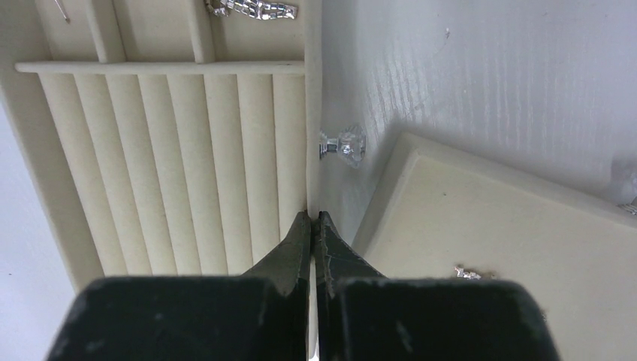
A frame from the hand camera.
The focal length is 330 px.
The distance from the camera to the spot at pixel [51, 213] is 0.16 m.
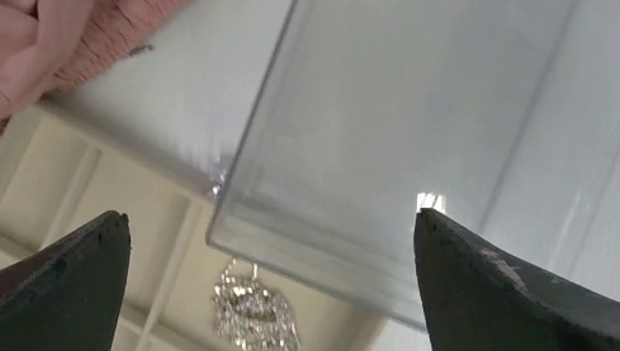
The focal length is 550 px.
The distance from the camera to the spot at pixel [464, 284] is 0.11 m.
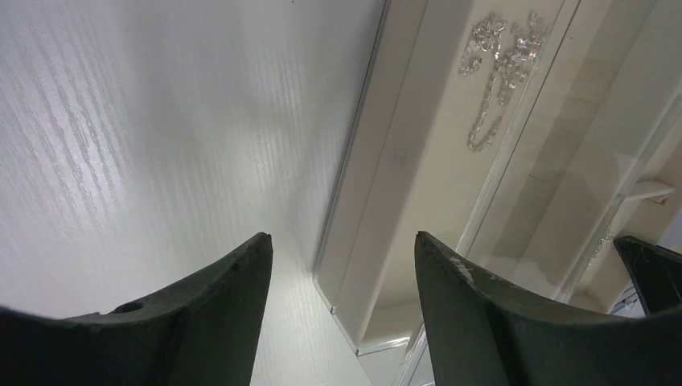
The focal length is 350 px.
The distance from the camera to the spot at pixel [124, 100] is 0.15 m.
